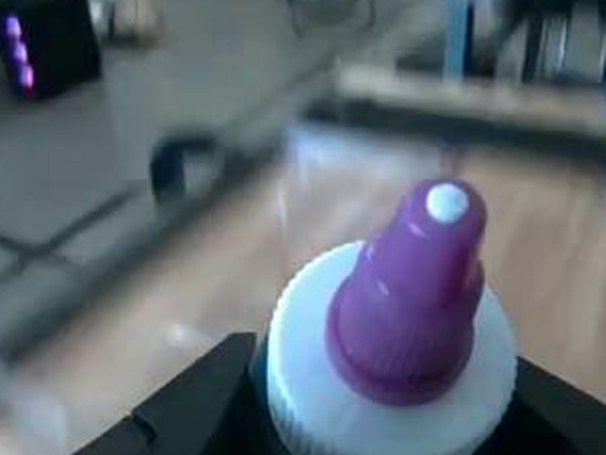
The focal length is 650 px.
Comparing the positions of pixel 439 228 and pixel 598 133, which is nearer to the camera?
pixel 439 228

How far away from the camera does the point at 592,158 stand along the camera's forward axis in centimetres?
61.2

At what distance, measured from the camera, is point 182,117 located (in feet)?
10.658

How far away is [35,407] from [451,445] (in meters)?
0.369

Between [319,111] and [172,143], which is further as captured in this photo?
[319,111]

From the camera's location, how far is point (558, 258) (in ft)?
1.627

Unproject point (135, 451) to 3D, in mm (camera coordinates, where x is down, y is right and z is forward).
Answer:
(23, -17, 65)

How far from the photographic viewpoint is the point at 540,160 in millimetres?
639

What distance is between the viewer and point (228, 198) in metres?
0.603

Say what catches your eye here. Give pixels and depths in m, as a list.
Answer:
- white cap [309,401]: 0.074 m
- small bottle [383,373]: 0.069 m

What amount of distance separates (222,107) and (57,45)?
3.215 feet

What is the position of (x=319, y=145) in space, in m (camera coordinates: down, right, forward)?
(-0.087, 0.017, 0.703)

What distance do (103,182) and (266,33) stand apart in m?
2.257

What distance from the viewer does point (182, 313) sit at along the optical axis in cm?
46.0

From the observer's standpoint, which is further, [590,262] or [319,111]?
[319,111]

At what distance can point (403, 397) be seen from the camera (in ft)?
0.232

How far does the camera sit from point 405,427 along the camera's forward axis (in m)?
0.072

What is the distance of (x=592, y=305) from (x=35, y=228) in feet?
7.341
